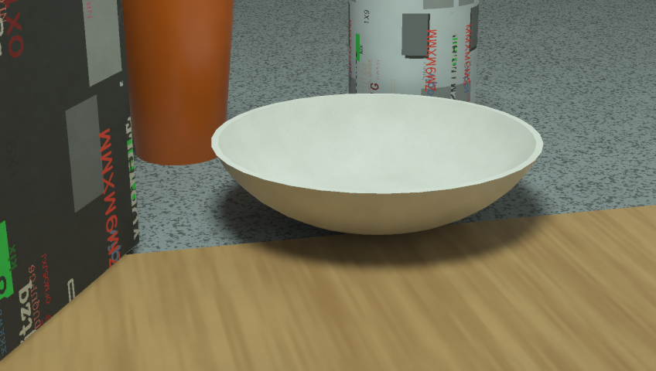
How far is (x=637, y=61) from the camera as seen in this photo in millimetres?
757

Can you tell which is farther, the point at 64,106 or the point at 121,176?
the point at 121,176

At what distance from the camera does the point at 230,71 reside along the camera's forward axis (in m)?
0.74

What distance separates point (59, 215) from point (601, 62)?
18.83 inches

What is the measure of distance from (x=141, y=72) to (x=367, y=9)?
0.12m

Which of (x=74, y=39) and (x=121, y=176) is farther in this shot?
(x=121, y=176)

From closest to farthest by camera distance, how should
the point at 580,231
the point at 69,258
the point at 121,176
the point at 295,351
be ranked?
1. the point at 295,351
2. the point at 69,258
3. the point at 121,176
4. the point at 580,231

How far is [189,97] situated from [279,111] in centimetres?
4.8

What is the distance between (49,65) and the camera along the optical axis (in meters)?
0.37

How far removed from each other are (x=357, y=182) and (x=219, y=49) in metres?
0.10

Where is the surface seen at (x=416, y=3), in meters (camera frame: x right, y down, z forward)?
(0.044, -0.090, 0.534)

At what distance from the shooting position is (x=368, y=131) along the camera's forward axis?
1.760 ft

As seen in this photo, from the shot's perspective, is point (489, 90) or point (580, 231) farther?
point (489, 90)

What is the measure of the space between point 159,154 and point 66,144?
166 millimetres

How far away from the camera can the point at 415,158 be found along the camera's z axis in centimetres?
52.4

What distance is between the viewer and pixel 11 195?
352mm

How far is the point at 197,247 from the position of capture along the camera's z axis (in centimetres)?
45.1

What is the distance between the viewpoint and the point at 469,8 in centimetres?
54.8

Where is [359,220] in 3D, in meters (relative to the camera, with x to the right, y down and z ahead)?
(0.012, 0.014, 0.424)

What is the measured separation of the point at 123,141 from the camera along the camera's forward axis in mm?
426

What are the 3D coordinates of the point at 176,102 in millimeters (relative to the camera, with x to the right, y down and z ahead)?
(-75, -41, 536)

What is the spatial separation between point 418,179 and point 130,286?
6.28 inches

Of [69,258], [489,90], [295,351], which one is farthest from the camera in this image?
[489,90]
